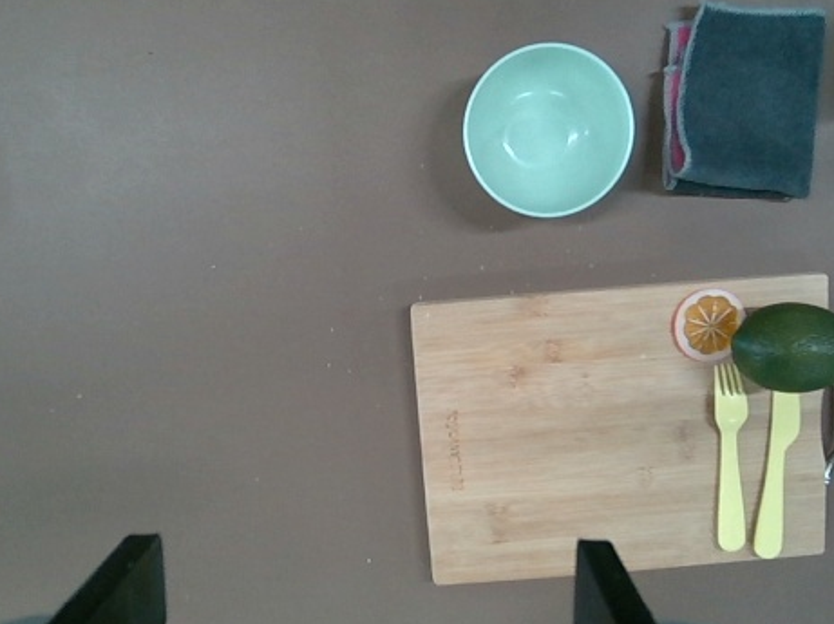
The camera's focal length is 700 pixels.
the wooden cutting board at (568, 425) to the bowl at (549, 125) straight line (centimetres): 23.6
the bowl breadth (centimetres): 11.9
